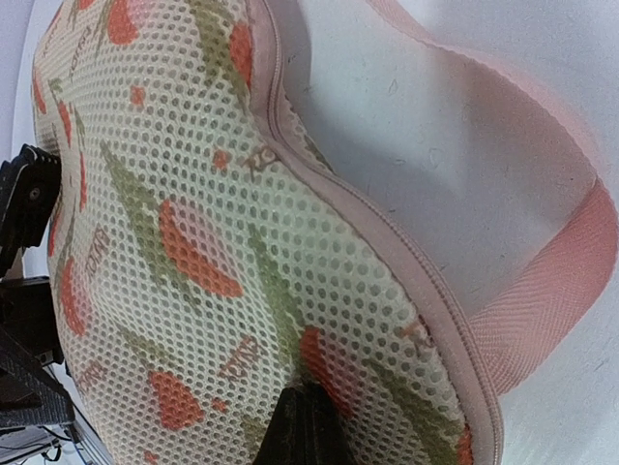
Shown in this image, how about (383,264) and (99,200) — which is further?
(99,200)

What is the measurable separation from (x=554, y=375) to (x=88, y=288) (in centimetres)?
16.6

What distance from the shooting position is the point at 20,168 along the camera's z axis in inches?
4.96

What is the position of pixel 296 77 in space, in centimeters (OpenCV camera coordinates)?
(-0.2, -5.3, 10.6)

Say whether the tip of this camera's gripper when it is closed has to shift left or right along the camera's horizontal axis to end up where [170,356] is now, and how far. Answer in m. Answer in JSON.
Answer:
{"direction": "left", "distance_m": 0.046}

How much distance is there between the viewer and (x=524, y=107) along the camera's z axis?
2.78 inches

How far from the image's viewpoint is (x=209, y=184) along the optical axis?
3.43 inches

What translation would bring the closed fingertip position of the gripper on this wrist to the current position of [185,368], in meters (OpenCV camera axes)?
(-0.040, -0.006, 0.006)

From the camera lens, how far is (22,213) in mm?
139

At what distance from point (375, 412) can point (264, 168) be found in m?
0.066

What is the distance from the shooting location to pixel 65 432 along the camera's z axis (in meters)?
0.371

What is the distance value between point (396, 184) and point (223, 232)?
5.1 centimetres

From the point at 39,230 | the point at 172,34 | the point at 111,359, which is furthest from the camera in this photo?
the point at 39,230

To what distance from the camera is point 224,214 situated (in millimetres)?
85

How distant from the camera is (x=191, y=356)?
0.326 ft

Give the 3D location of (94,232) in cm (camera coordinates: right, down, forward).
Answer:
(-8.1, 0.0, 11.2)

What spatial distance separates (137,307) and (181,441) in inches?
2.03

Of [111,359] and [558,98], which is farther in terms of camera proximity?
[111,359]

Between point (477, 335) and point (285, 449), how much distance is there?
0.061 m

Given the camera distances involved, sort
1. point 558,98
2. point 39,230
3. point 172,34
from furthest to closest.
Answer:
point 39,230 > point 172,34 > point 558,98

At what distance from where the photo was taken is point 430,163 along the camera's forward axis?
8.7 centimetres

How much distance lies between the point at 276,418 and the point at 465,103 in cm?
9.7

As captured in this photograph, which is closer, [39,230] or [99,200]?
[99,200]

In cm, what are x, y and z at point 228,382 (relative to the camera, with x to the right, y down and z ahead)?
(-2.3, 4.6, 9.5)

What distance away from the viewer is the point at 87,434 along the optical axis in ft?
1.063

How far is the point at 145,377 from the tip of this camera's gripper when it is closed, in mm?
59

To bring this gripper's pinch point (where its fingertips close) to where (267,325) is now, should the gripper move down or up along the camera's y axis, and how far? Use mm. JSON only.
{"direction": "up", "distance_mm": 27}
